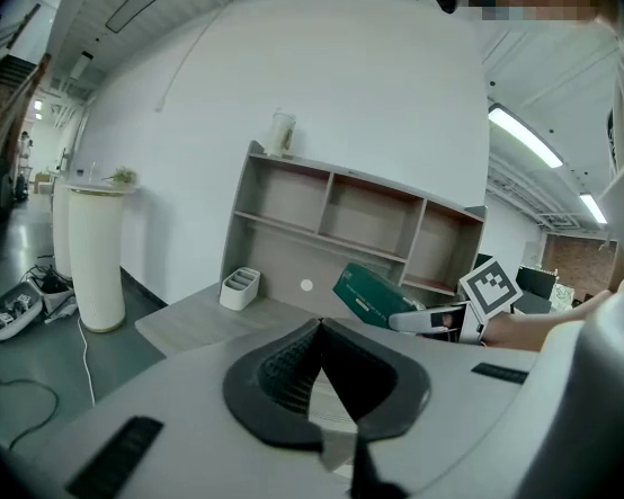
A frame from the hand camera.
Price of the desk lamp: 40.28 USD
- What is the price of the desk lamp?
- The desk lamp is priced at 40.28 USD.
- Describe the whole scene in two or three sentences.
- A wide-angle view shows a desk with a shelf unit against a white wall, in a bright room with strip lights on the ceiling. A white container with compartments sits on the desk, and a dark green box is next to a device bearing a square marker. To the left are a white column-like stand with a small plant on top and some cables on the floor, while black gripper jaws fill the foreground.
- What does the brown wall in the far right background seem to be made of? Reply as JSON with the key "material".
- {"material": "brick"}
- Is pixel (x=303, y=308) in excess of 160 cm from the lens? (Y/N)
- N.
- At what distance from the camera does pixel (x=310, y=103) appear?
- 59.7 cm.
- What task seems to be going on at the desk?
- Another gripper with a square black-and-white marker seems to be handling a dark green box at the desk.
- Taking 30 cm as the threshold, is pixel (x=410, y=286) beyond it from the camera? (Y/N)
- Y.
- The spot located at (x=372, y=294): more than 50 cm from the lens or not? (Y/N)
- N.
